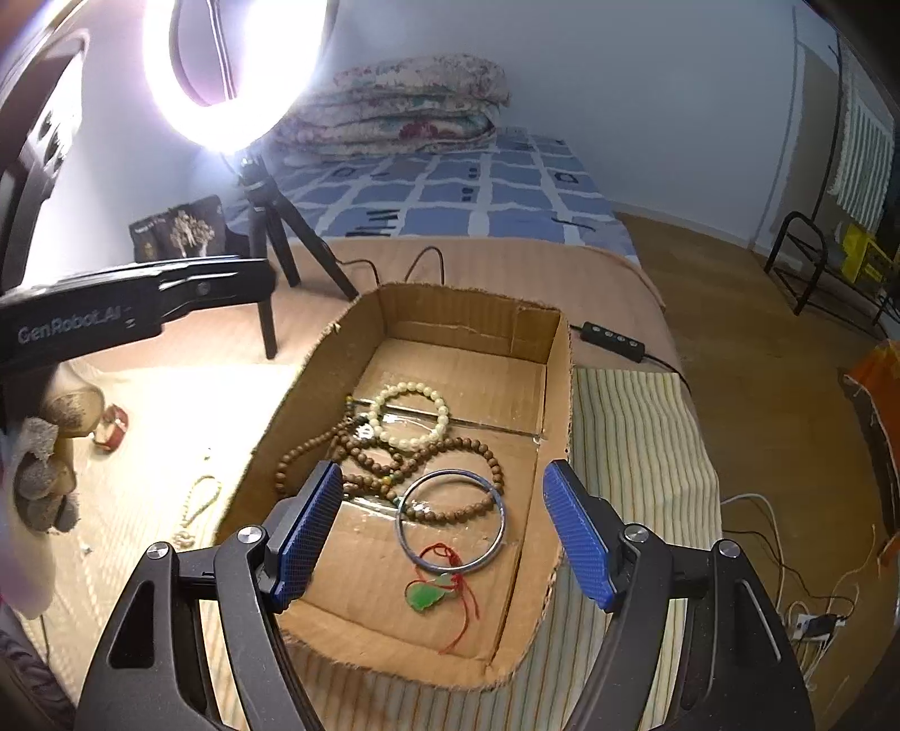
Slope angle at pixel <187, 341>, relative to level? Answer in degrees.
Around 0 degrees.

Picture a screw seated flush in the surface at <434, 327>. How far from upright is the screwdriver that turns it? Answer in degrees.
Around 78 degrees.

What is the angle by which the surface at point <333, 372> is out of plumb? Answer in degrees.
Around 12 degrees.

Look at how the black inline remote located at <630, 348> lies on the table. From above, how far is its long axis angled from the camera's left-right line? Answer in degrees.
Around 31 degrees.

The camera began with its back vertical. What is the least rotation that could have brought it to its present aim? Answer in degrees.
Around 47 degrees.

